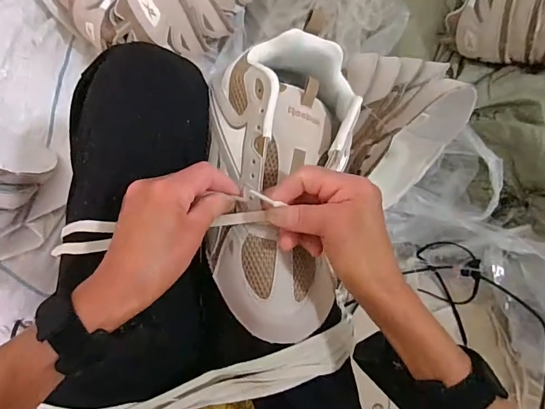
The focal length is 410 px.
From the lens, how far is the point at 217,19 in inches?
22.64

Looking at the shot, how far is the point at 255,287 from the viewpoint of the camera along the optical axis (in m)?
0.32

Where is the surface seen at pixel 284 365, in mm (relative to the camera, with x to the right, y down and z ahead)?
(9, 132, 337)

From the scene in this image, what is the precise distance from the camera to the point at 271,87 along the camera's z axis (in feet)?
0.98

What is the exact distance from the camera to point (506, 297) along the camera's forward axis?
0.66m

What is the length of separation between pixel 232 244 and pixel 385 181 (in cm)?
42.4

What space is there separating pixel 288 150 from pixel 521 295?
1.669 ft

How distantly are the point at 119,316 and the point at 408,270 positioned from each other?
1.846 ft

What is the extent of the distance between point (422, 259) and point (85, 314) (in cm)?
58.8

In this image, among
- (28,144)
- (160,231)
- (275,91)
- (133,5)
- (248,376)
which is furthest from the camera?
(28,144)

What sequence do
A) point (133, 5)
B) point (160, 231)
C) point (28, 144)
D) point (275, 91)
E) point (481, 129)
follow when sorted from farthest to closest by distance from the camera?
point (481, 129) > point (28, 144) > point (133, 5) > point (275, 91) > point (160, 231)

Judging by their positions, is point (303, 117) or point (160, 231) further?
point (303, 117)

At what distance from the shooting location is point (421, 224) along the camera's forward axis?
0.68 metres

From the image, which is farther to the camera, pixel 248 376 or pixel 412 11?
pixel 412 11

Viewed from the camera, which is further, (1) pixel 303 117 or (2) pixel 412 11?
(2) pixel 412 11

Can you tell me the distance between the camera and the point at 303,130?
33.9cm

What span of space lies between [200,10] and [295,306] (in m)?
0.44

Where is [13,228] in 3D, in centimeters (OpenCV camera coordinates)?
(-37.6, 3.5, 56.4)

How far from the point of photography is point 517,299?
64.7cm

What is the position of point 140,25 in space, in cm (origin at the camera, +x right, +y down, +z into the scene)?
(-18.1, -24.3, 54.3)

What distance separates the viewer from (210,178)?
0.946ft

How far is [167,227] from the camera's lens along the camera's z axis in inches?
10.23

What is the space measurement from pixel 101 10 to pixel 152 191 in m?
0.44
